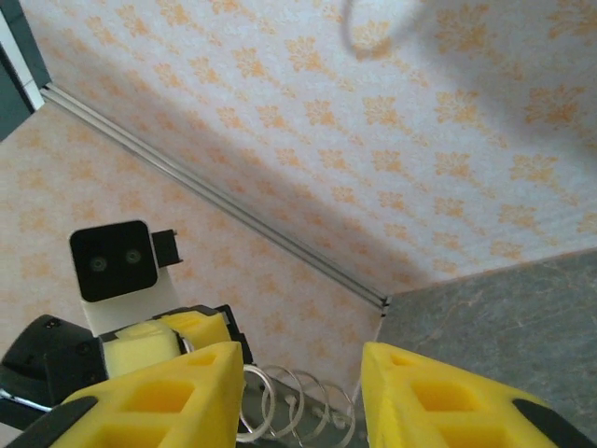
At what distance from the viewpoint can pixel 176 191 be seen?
870 mm

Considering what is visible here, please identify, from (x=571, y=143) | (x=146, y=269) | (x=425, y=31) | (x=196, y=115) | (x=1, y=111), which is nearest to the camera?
(x=146, y=269)

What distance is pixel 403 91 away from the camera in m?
0.437

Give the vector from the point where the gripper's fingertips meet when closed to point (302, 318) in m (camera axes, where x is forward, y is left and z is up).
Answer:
(0.799, -0.001, -0.204)

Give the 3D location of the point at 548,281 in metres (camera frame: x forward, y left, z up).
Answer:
(0.527, -0.360, -0.088)

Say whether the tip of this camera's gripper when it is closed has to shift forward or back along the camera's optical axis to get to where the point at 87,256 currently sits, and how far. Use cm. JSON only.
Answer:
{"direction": "forward", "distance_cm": 10.7}

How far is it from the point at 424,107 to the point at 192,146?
0.505 meters

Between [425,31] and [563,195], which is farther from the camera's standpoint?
[563,195]

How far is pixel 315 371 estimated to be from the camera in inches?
34.07

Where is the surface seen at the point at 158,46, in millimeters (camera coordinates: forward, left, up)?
(564, 225, 272)

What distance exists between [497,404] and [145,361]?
12.3 cm

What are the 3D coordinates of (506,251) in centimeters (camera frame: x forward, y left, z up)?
(59.3, -33.4, -5.0)

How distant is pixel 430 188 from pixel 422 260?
0.753ft

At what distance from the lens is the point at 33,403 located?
0.232 meters

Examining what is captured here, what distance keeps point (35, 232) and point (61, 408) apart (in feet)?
2.777

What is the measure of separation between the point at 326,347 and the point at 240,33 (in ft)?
2.325

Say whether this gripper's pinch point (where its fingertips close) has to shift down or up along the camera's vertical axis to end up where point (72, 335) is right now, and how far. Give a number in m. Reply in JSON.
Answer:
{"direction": "down", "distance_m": 0.045}

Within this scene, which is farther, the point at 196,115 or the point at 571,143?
the point at 196,115

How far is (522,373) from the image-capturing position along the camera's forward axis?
1.578 feet

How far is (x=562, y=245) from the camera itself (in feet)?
1.719

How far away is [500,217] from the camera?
535 mm

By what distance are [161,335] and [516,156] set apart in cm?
44.9

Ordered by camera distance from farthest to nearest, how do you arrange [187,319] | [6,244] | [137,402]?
1. [6,244]
2. [187,319]
3. [137,402]

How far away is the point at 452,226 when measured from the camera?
1.978 ft

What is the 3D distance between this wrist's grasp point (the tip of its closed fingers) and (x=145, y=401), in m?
0.038

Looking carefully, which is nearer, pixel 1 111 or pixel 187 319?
pixel 187 319

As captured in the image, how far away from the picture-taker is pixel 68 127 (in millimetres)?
822
